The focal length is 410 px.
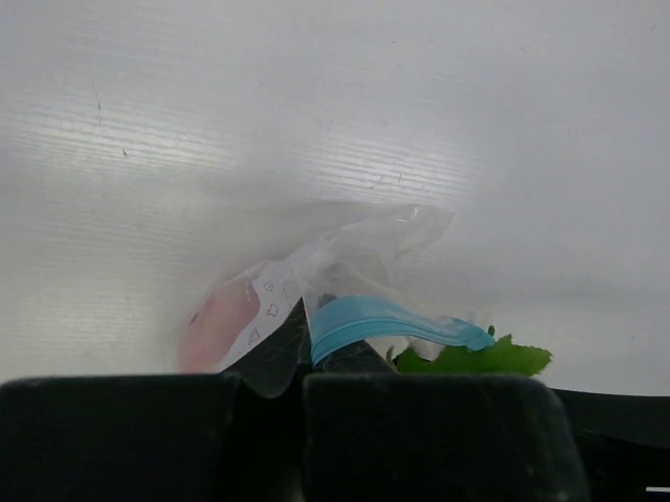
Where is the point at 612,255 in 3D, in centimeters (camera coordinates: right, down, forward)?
(23.4, -0.1, 34.5)

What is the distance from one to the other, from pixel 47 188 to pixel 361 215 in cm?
19.6

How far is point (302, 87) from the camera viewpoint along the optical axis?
0.265 m

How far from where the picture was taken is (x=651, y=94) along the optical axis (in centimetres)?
32.7

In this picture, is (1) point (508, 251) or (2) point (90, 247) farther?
(1) point (508, 251)

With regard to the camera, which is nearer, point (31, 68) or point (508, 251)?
point (31, 68)

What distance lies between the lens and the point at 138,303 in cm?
26.3

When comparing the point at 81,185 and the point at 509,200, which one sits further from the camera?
the point at 509,200

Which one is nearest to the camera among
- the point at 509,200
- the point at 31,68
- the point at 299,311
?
the point at 299,311

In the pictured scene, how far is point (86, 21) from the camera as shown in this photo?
0.232 m

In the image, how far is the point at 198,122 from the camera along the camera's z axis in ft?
0.833

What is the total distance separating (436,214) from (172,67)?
200mm

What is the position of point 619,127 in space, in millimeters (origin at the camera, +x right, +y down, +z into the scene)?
(226, -104, 325)

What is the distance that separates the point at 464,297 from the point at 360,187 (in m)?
0.120

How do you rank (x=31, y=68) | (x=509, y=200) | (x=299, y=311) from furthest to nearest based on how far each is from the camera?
1. (x=509, y=200)
2. (x=31, y=68)
3. (x=299, y=311)

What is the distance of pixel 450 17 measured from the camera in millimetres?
280

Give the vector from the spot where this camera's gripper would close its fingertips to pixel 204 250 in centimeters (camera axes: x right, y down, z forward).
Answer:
(-8.1, -2.0, 11.8)

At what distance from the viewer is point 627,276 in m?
0.353

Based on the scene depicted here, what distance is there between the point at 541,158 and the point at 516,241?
0.217 feet

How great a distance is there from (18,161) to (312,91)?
180 mm

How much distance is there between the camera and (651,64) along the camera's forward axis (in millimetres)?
323

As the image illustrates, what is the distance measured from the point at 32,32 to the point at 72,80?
0.096ft

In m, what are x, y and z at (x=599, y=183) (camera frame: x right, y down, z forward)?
(0.213, -0.060, 0.330)

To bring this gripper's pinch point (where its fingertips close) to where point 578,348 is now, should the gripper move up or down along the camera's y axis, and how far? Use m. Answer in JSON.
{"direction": "down", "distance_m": 0.064}

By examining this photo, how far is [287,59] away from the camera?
26.0cm

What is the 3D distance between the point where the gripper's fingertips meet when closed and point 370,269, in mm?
152

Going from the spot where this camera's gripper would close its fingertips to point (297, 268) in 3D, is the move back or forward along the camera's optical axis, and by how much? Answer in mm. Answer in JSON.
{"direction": "forward", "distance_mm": 125}
